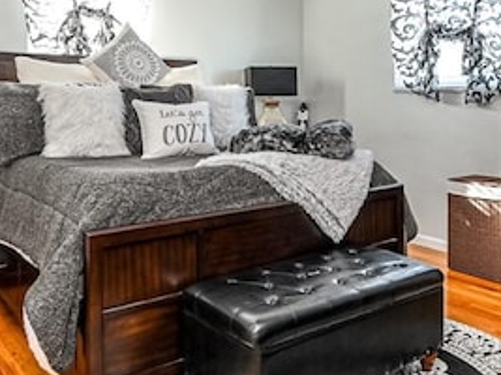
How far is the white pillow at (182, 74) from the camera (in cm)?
434.6
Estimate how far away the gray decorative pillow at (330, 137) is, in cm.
294.7
